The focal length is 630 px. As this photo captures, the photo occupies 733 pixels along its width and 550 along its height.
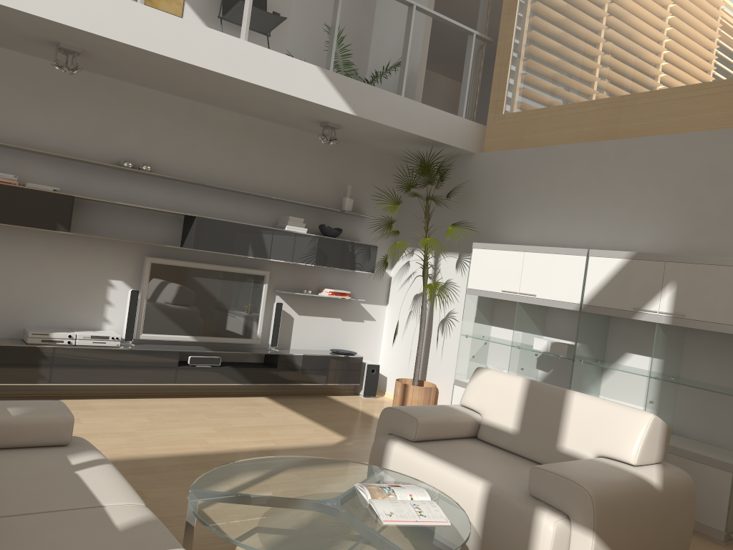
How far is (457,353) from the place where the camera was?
20.8 ft

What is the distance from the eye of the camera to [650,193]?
4.89 metres

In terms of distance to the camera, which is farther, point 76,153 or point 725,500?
point 76,153

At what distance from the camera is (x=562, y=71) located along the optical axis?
5.80 metres

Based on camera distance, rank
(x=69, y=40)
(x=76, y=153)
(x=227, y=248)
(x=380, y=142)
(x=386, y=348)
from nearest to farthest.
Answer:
(x=69, y=40)
(x=76, y=153)
(x=227, y=248)
(x=380, y=142)
(x=386, y=348)

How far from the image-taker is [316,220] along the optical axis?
263 inches

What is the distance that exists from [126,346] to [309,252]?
1.92 meters

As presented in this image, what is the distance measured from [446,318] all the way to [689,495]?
11.5ft

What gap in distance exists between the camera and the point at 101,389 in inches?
217

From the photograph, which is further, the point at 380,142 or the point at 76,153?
the point at 380,142

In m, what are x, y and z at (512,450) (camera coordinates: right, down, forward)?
(0.84, 1.01, 3.68)

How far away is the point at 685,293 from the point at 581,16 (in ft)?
9.42

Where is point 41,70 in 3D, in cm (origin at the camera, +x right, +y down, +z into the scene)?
(-259, -162, 505)

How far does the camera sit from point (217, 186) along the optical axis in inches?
228

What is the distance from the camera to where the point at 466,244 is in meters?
6.41

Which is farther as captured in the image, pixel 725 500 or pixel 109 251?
pixel 109 251

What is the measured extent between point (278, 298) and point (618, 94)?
12.0ft

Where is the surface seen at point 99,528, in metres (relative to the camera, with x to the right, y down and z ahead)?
(-0.87, 0.82, 2.07)

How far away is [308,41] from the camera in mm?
7678

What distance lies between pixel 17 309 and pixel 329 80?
124 inches

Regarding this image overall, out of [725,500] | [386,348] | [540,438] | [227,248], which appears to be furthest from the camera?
[386,348]

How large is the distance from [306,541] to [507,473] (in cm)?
136

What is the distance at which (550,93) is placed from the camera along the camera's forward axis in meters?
5.89
